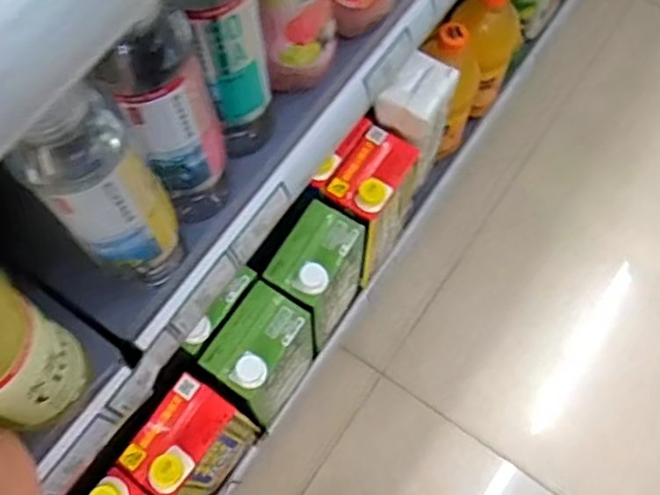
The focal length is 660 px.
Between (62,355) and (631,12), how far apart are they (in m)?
1.089

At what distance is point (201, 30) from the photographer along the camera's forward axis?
359 mm

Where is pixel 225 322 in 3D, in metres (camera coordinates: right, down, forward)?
(-0.093, 0.066, 0.582)

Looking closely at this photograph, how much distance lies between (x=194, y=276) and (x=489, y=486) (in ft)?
1.868

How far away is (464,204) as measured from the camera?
0.937m

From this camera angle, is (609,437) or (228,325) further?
(609,437)

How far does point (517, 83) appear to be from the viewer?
92.5 centimetres

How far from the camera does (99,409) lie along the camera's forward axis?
41.0cm

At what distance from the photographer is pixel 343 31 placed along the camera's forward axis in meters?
0.485

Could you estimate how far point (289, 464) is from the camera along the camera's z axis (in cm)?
83.7

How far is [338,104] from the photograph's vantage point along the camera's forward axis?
0.499m

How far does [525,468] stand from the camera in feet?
2.772

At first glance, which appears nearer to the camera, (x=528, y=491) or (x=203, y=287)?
(x=203, y=287)

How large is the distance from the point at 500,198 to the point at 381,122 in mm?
378

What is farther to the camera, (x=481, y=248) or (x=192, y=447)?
(x=481, y=248)

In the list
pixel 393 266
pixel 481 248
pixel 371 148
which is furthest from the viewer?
pixel 481 248

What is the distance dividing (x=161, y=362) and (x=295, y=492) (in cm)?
46.1

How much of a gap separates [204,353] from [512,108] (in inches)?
23.95

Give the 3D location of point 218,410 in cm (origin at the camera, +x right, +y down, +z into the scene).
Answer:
(-9.3, 13.7, 55.3)

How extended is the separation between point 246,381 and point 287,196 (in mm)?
167

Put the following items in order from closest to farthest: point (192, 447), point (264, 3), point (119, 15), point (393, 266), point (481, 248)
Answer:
point (119, 15), point (264, 3), point (192, 447), point (393, 266), point (481, 248)

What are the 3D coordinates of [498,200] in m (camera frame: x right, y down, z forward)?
(0.250, -0.069, 0.971)

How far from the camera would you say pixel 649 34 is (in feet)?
3.655
